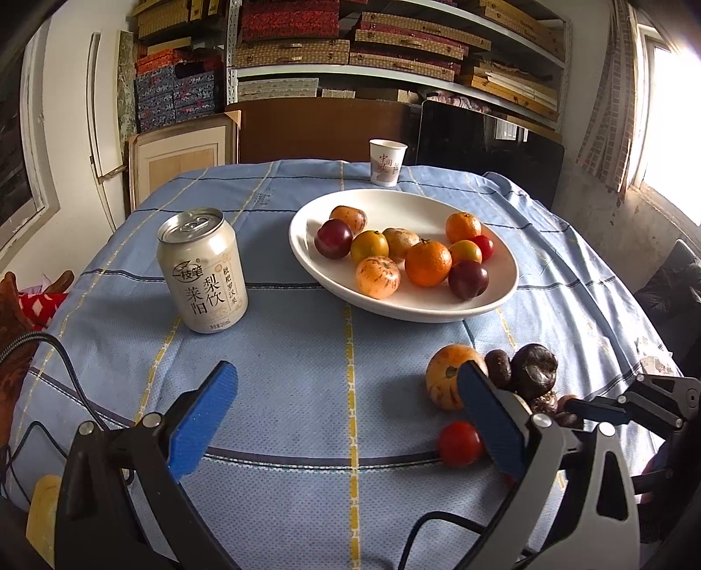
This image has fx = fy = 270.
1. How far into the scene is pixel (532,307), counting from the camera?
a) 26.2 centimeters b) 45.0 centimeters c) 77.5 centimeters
a
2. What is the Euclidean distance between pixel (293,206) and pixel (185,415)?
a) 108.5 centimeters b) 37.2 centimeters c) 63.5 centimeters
b
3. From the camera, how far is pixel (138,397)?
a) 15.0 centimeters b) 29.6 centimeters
a
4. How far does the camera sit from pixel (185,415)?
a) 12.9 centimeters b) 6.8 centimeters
b
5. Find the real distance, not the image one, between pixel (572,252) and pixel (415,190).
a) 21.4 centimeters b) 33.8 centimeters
b
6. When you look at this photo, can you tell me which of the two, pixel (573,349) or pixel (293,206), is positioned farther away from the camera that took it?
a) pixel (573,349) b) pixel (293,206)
b
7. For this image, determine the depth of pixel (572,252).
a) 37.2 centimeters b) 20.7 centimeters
a
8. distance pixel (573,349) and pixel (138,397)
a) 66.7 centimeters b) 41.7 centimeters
b
